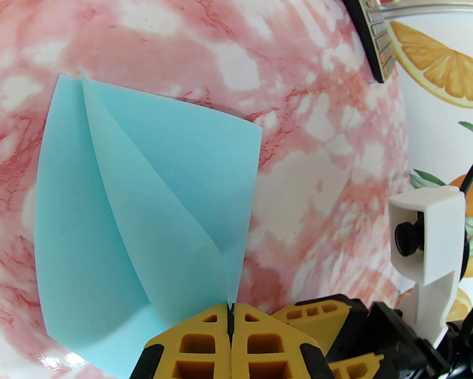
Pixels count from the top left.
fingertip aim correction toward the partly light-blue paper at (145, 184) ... 26 millimetres left and 43 millimetres up.
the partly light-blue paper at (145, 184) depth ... 91 millimetres.
